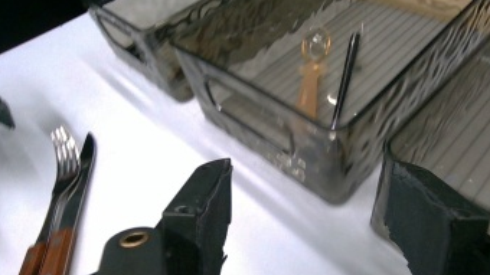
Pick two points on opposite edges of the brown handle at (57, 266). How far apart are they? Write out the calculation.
Physical span ~ 1.6 cm
Edge pixels: (43, 262), (67, 269)
Span in pixels = sqrt((67 - 43)**2 + (269 - 262)**2) = 25 px
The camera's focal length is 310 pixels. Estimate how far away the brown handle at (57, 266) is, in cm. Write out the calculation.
Distance = focal length * physical span / span in pixels = 310 * 1.6 / 25 = 19.8 cm
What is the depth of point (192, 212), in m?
0.068
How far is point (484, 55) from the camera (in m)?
0.186
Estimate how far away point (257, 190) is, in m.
0.224
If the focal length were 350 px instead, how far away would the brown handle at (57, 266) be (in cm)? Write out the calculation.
Distance = focal length * physical span / span in pixels = 350 * 1.6 / 25 = 22.4 cm
